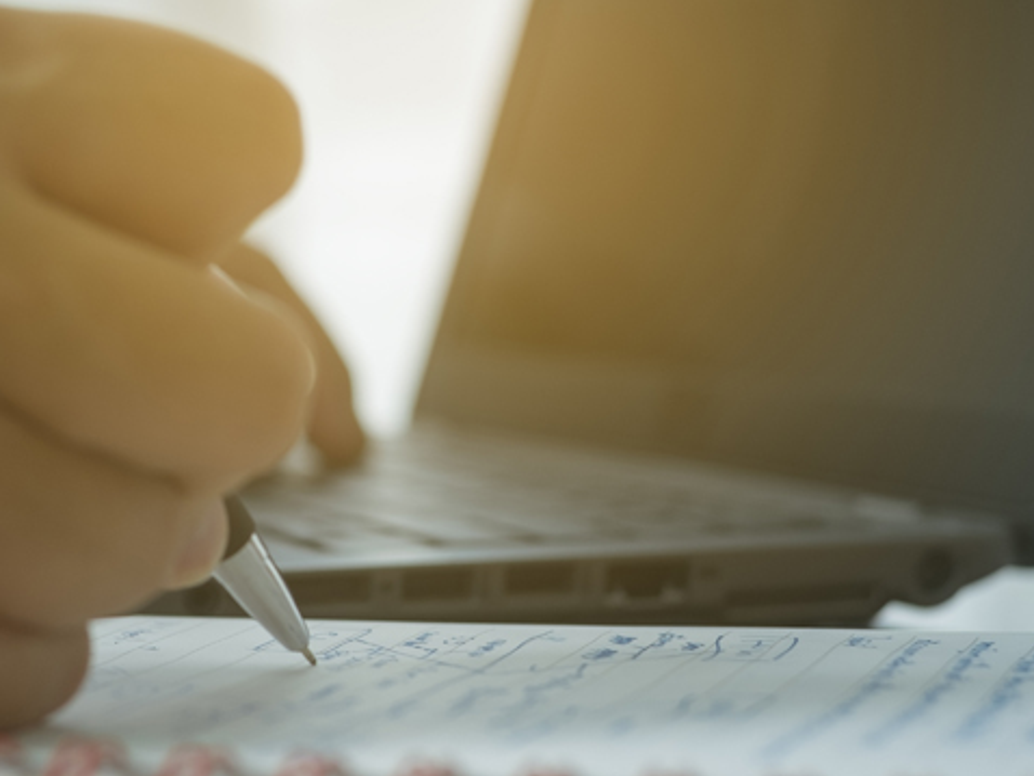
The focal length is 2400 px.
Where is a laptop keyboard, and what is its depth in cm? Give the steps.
Location: (524, 500)
Edge pixels: (247, 500), (870, 517)
Span in the image = √((870 - 247)² + (517 - 500)²) = 623 px
True span ≈ 14.6 cm
Distance = focal length · true span / span in the image = 2400 · 14.6 / 623 = 56.2 cm
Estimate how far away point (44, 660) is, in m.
0.33
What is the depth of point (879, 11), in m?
0.66
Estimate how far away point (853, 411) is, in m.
0.63
